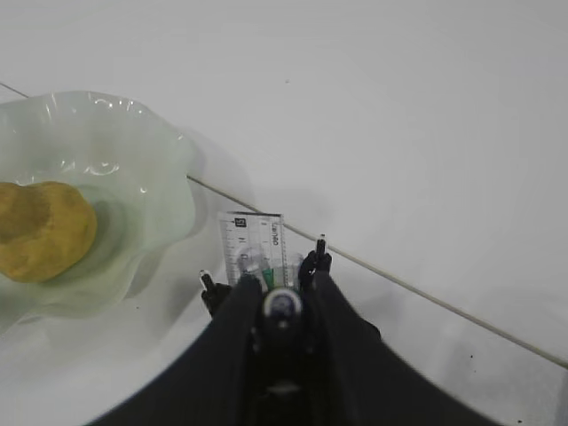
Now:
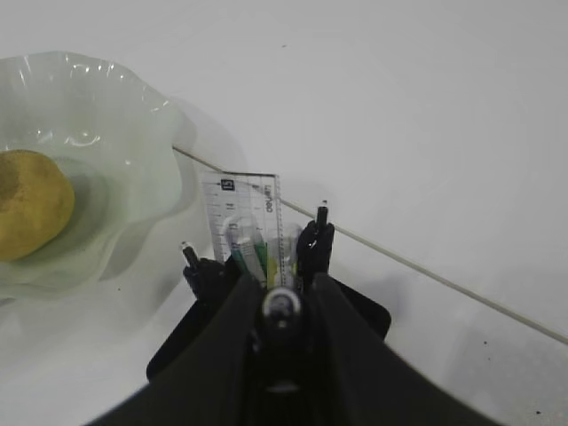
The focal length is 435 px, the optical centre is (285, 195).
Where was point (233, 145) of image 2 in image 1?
[240, 173]
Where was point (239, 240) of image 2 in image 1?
[249, 268]
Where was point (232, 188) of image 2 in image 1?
[244, 225]
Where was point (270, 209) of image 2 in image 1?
[276, 243]
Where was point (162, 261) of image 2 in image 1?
[176, 281]
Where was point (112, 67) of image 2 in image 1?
[131, 103]
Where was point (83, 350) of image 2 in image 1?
[106, 363]
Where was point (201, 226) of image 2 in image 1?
[212, 249]
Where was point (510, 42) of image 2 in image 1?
[498, 73]
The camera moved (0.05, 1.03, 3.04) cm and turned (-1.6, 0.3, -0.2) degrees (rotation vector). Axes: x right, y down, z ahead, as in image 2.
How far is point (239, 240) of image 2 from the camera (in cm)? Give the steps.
Same point in image 1: (249, 268)
Lens distortion: small
Without the rotation = (249, 268) rotated by (1.6, -0.3, 0.2) degrees = (247, 255)
Parallax in y = 255 - 240 = 15 px
Pixels from centre = 255 - 195 = 60 px
Depth = (focal length * move down - pixels from centre * move ahead) / parallax = (435 * 1.03 - 60 * 3.04) / 15 = (448.05 - 182.4) / 15 = 265.65 / 15 = 17.7 cm
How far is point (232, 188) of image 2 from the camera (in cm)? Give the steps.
Same point in image 1: (244, 225)
Lens distortion: small
Without the rotation = (244, 225) rotated by (1.6, -0.3, 0.2) degrees = (242, 213)
Parallax in y = 213 - 188 = 25 px
Pixels from centre = 213 - 195 = 18 px
Depth = (focal length * move down - pixels from centre * move ahead) / parallax = (435 * 1.03 - 18 * 3.04) / 25 = (448.05 - 54.72) / 25 = 393.33 / 25 = 15.7 cm
